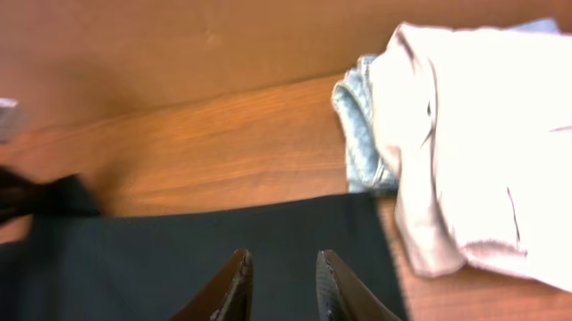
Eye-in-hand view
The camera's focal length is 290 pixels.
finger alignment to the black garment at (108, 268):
Left 22.5 centimeters; down 20.9 centimeters
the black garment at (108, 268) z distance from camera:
36.7 centimeters
